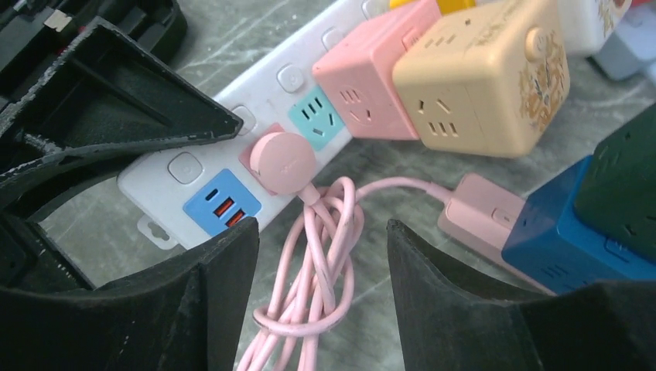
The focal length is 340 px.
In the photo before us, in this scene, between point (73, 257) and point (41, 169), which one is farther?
point (73, 257)

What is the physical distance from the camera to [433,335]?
0.257ft

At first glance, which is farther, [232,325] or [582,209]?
[582,209]

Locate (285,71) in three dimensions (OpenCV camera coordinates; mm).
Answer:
(-30, -70, 208)

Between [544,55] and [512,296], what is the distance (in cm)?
12.1

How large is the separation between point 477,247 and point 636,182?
127 millimetres

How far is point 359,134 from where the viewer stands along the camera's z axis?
0.229 meters

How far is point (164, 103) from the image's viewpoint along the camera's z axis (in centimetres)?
17.1

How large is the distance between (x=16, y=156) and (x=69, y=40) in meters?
0.059

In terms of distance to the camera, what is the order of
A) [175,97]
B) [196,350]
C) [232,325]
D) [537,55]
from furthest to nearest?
1. [175,97]
2. [537,55]
3. [232,325]
4. [196,350]

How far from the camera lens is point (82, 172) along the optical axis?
188mm

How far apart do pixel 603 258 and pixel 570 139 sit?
0.174 metres

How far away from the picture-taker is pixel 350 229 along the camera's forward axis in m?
0.222

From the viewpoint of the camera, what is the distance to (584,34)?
0.582 feet

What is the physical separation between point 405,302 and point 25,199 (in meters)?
0.204

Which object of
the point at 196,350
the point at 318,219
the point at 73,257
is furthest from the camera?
the point at 73,257

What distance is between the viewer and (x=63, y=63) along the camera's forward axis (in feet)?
0.472

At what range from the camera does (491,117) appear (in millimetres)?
142

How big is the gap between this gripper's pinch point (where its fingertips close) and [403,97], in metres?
0.079

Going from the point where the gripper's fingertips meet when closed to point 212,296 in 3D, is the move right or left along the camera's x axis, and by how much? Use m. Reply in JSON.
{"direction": "left", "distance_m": 0.028}

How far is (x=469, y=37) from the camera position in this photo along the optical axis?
0.479 feet

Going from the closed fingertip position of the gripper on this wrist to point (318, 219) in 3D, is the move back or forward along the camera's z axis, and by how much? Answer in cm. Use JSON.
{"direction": "forward", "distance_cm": 7.9}

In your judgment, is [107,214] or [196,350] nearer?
[196,350]

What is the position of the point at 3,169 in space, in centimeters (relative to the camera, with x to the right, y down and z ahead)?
(-14.2, -0.6, 14.3)

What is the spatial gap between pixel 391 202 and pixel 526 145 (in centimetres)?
14.4

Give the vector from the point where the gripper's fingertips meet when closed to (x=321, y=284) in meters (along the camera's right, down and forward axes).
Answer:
(-0.002, 0.044, 0.060)

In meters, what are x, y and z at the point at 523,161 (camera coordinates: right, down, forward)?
(0.155, -0.019, 0.274)
